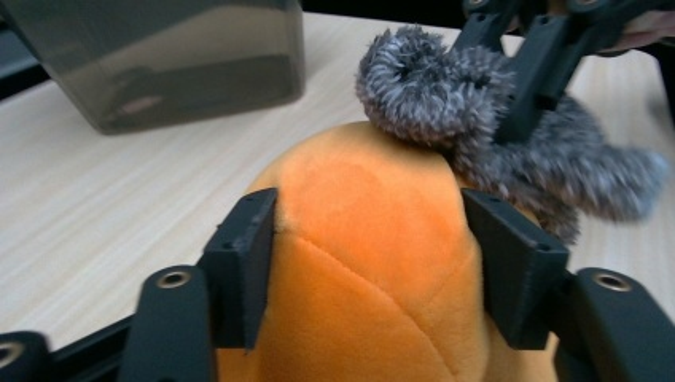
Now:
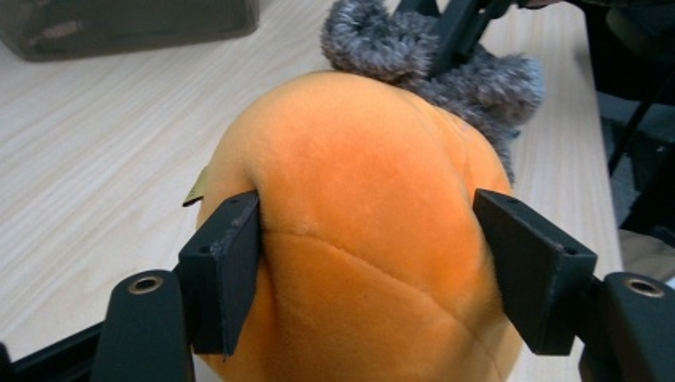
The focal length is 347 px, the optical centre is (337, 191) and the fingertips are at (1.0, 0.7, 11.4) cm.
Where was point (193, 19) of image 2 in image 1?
[244, 91]
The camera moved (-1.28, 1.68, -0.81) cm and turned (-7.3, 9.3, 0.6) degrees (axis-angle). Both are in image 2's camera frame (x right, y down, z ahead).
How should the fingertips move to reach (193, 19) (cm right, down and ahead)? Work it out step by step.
Same point in image 1: (244, 91)
Lens distortion: small
Corrected for the turn = (244, 91) rotated by (7.3, -9.3, -0.6) degrees = (172, 34)
Parallax in x = 172 - 193 = -21 px
Pixels from centre = 172 - 337 = -165 px
Depth = (focal length × move right - pixels from centre × move ahead) / parallax = (347 × (-1.28) - (-165) × (-0.81)) / (-21) = (-444.16 - 133.65) / (-21) = -577.81 / (-21) = 27.5 cm
Right of the camera = (x - centre x) × depth / focal length = (193 - 337) × 27.5 / 347 = -11.4 cm
Down from the camera = (y - centre y) × depth / focal length = (19 - 191) × 27.5 / 347 = -13.6 cm
From the fingertips = (right, down, depth) - fingertips = (-11.4, -13.6, 27.5) - (1.0, 0.7, 11.4) = (-12.4, -14.3, 16.1) cm
Between the fingers? no
